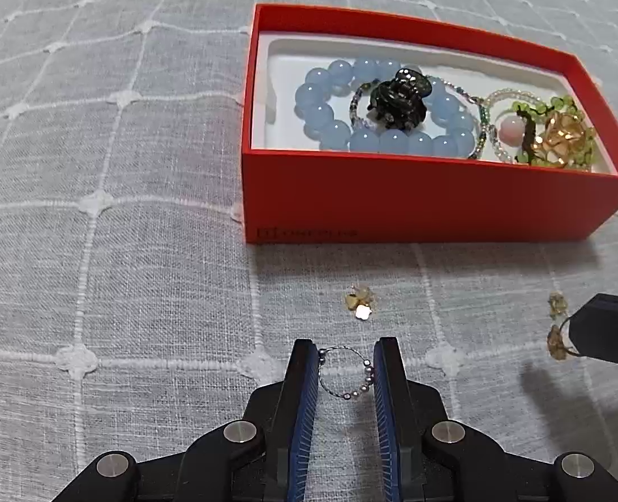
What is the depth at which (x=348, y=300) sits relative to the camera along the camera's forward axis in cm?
15.8

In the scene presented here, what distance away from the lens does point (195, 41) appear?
22.6cm

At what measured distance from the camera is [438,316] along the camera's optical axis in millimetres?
158

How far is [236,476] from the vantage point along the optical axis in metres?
0.07

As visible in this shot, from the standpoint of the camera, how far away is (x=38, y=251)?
15.2cm

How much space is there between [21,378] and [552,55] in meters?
0.29

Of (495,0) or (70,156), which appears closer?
(70,156)

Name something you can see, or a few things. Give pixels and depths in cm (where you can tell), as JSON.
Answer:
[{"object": "small silver beaded ring", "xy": [345, 374]}, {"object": "blue bead bracelet", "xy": [327, 116]}, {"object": "red box", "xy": [440, 206], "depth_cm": 15.2}, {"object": "small gold earring", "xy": [557, 344], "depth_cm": 14.7}]

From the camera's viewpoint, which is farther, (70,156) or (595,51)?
(595,51)

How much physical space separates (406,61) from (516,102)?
0.196 feet

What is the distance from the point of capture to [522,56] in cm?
17.8

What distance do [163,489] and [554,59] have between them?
24.8 centimetres

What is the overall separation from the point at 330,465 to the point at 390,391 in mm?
52

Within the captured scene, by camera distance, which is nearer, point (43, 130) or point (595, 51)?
point (43, 130)

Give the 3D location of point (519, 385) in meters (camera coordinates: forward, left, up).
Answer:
(0.146, -0.085, -0.056)

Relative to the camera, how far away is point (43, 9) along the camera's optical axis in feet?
0.80

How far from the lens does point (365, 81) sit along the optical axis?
0.16 meters

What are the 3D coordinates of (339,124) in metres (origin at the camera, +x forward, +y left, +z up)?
(0.149, -0.011, 0.048)
